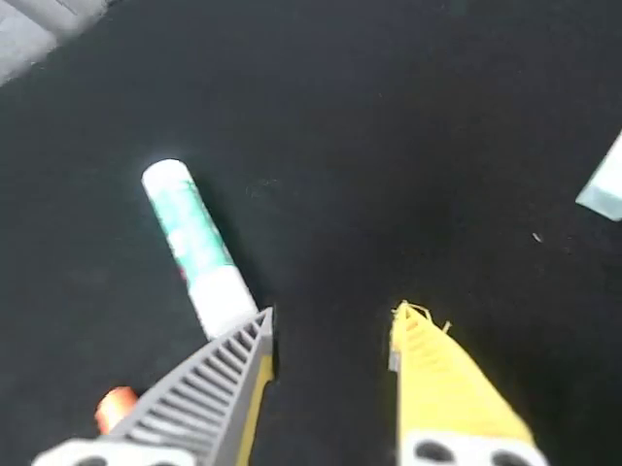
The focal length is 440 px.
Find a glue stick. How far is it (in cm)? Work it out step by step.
Pixel: (194, 248)
Endpoints: (173, 256), (220, 234)
Size in pixels = √((220 − 173)² + (256 − 234)²) = 52 px
Actual size ≈ 2.0 cm
Distance from the camera = focal length × actual size ÷ size in pixels = 440 × 2.0 ÷ 52 = 16.9 cm
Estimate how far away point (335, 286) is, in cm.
17.8
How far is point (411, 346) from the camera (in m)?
0.111
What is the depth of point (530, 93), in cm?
19.6
